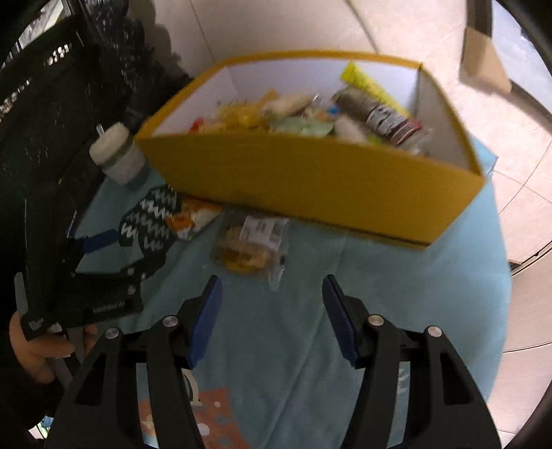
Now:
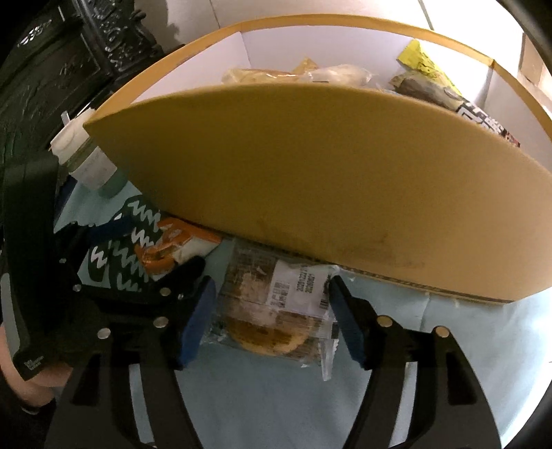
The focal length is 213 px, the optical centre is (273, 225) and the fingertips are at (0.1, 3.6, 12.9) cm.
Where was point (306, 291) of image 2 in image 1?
[261, 232]
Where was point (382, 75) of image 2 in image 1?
[327, 92]
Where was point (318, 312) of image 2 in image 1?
[270, 244]
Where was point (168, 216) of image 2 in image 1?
[186, 196]
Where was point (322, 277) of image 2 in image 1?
[272, 223]
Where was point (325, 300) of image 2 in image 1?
[273, 237]
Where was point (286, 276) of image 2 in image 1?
[251, 223]
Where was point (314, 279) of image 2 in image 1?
[266, 225]
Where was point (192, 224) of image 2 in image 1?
[202, 200]
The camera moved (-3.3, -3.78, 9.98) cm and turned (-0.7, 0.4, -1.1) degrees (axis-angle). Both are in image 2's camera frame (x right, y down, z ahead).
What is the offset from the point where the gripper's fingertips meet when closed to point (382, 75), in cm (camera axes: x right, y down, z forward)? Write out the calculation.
Same point in image 1: (327, 92)
Lens distortion: too large to triangulate
Estimated depth ≈ 17.6 cm
Right of the camera ≈ 12.7 cm
Down from the camera ≈ -17.4 cm
Offset = (right, down, depth) - fingertips = (12.7, -17.4, 17.6) - (0.1, 3.6, 12.9) = (12.6, -21.0, 4.7) cm
Between the fingers? no
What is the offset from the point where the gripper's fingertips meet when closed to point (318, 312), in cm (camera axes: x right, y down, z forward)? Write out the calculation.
Same point in image 1: (270, 244)
Lens distortion: too large to triangulate
Estimated depth ≈ 11.9 cm
Right of the camera ≈ 2.7 cm
Down from the camera ≈ 5.3 cm
Offset = (right, down, depth) - fingertips = (2.7, 5.3, 11.9) - (0.1, 3.6, 12.9) = (2.6, 1.7, -1.0) cm
Between the fingers? maybe
